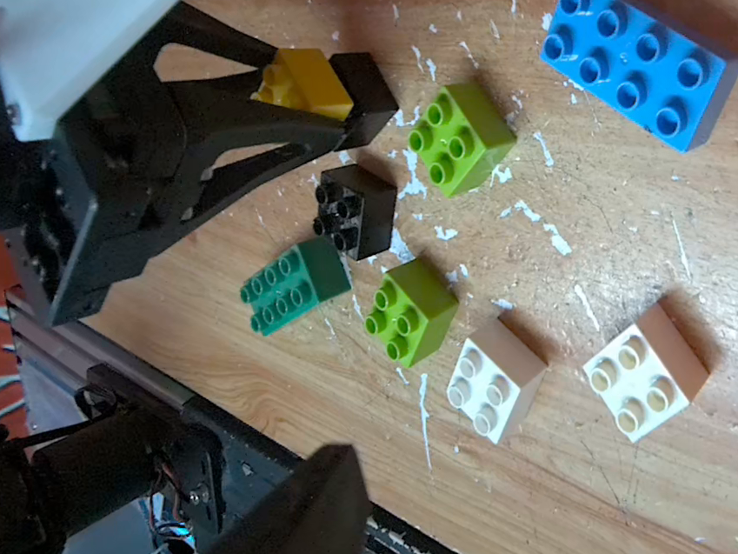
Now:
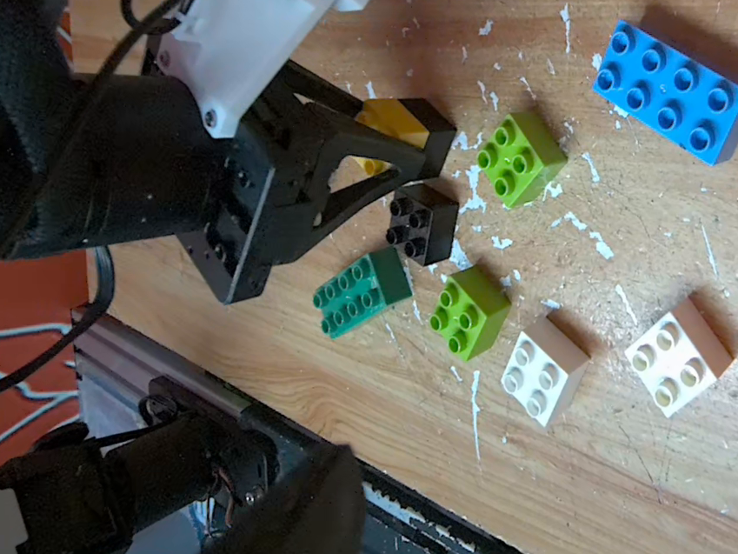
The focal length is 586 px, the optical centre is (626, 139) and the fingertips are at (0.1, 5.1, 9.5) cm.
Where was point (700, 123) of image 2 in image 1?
[668, 101]
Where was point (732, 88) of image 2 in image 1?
[707, 58]
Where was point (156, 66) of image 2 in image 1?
out of view
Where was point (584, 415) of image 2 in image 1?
[542, 427]
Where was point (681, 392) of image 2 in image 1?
[648, 416]
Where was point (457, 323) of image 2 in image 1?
[395, 327]
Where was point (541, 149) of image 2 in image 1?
[482, 128]
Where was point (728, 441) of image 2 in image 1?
[704, 464]
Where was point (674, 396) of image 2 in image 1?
[640, 419]
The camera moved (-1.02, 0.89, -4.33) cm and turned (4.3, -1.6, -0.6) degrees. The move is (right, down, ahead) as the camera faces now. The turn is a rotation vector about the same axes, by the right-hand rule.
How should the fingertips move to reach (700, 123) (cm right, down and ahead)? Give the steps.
Match in image 1: (668, 101)
Lens distortion: small, but non-square pixels can throw off triangulation
Depth ≈ 23.0 cm
Right of the camera = (x - centre x) · depth / focal length = (700 - 626) · 23.0 / 586 = 2.9 cm
Down from the camera = (y - centre y) · depth / focal length = (123 - 139) · 23.0 / 586 = -0.6 cm
Offset = (right, down, depth) - fingertips = (2.9, -0.6, 23.0) - (0.1, 5.1, 9.5) = (2.8, -5.7, 13.5) cm
Would closing now pinch that exact spot? no
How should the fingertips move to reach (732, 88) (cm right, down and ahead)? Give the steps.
Match in image 1: (707, 58)
Lens distortion: small, but non-square pixels can throw off triangulation
Depth ≈ 22.3 cm
Right of the camera = (x - centre x) · depth / focal length = (732 - 626) · 22.3 / 586 = 4.0 cm
Down from the camera = (y - centre y) · depth / focal length = (88 - 139) · 22.3 / 586 = -1.9 cm
Offset = (right, down, depth) - fingertips = (4.0, -1.9, 22.3) - (0.1, 5.1, 9.5) = (3.9, -7.0, 12.8) cm
Would closing now pinch that exact spot? no
